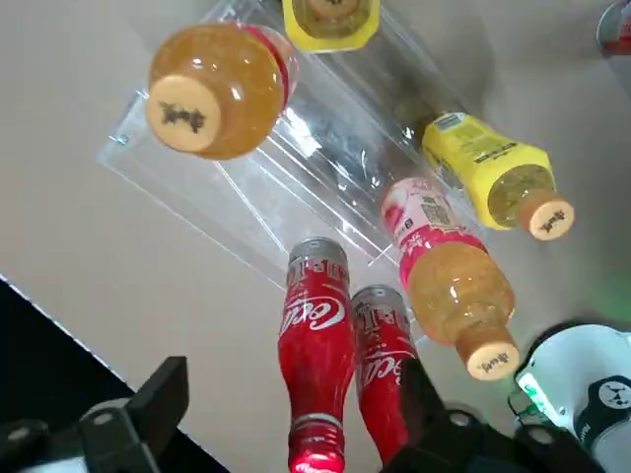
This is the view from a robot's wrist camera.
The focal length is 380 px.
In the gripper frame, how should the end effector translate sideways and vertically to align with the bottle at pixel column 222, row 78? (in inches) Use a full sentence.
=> The sideways and vertical offset from the gripper's axis to the bottle at pixel column 222, row 78 is 1.3 in to the left and 4.7 in up.
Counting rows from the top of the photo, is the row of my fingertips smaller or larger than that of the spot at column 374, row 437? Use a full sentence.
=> The row number is smaller for the fingertips.
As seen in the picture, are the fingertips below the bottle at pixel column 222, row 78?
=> Yes.
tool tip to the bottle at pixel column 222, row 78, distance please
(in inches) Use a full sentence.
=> Right now, the bottle at pixel column 222, row 78 is 4.9 in from the gripper tips.
